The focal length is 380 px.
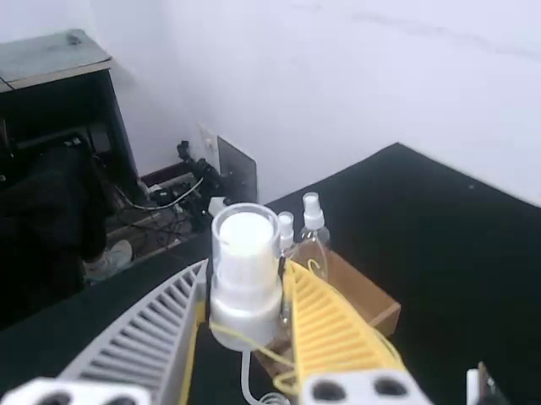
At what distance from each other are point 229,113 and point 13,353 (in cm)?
109.8

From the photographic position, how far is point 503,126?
0.628 meters

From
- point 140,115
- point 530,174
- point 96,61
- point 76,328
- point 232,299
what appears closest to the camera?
point 232,299

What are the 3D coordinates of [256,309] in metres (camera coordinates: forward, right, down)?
(0.122, -0.001, 0.036)

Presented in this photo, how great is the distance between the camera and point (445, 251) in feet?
1.879

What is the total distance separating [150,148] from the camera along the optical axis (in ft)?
6.405

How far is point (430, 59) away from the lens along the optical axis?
68.3 centimetres

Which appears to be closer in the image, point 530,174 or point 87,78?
point 530,174

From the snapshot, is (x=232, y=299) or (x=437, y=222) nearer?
(x=232, y=299)

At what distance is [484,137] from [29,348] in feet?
2.480

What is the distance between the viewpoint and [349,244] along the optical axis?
597 mm

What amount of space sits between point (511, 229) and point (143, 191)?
1.710 meters

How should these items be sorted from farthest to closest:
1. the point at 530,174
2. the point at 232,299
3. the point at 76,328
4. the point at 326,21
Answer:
the point at 326,21
the point at 530,174
the point at 76,328
the point at 232,299

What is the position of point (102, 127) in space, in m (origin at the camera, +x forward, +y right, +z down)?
(1.829, -0.750, -0.329)

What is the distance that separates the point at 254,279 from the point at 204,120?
1581 millimetres

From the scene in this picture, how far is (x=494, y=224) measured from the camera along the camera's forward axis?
61.1 centimetres

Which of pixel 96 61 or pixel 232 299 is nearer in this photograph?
pixel 232 299

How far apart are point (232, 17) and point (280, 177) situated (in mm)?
519

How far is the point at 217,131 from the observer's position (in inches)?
62.45

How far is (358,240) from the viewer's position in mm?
603

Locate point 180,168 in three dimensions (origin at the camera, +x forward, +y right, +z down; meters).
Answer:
(2.046, -0.428, -0.153)

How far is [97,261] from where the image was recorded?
55.51 inches

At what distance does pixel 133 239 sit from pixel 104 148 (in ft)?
1.647
